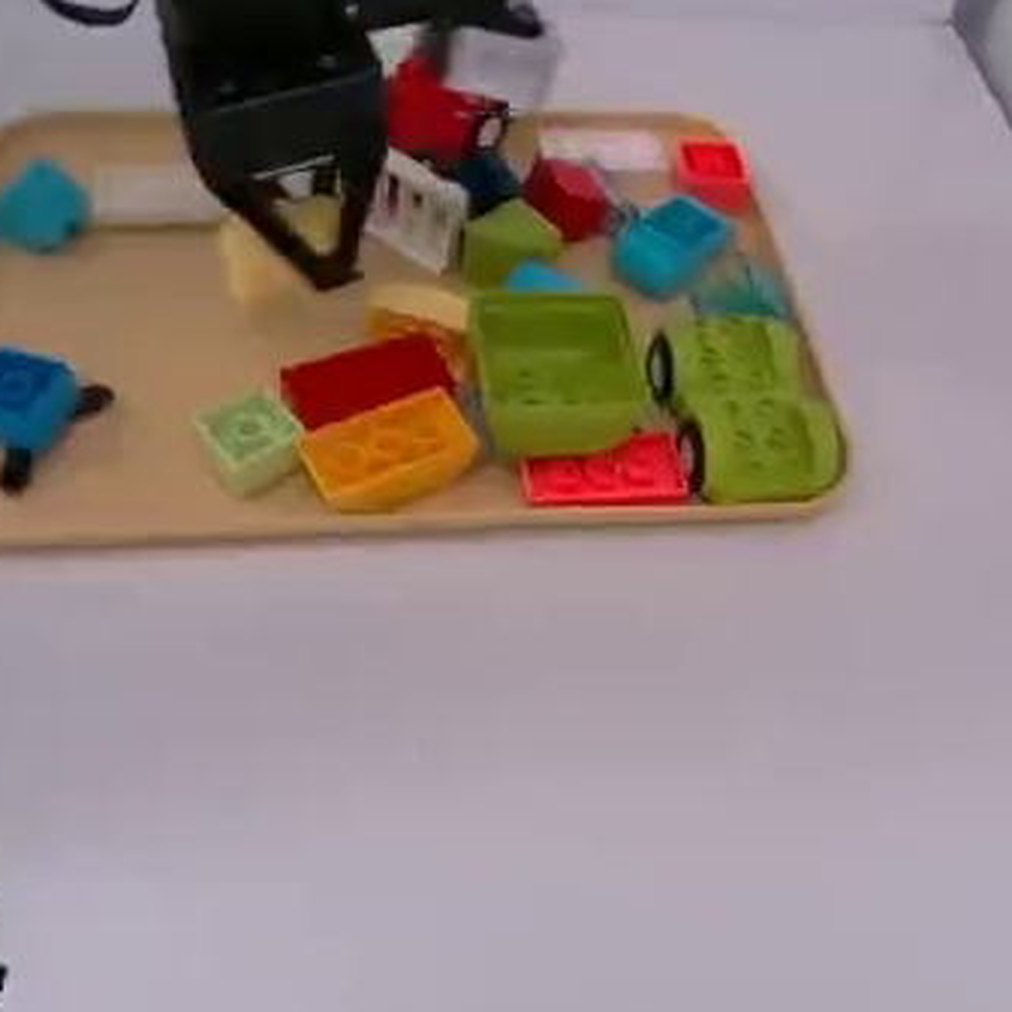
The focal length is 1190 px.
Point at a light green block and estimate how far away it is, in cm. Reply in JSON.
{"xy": [248, 435], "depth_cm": 44.8}
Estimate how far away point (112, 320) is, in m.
0.512
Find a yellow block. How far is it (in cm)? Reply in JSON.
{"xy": [374, 462], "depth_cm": 45.0}
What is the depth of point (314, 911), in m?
0.363
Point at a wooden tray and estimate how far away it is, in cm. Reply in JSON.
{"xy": [134, 311], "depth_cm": 51.7}
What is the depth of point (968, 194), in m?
0.641
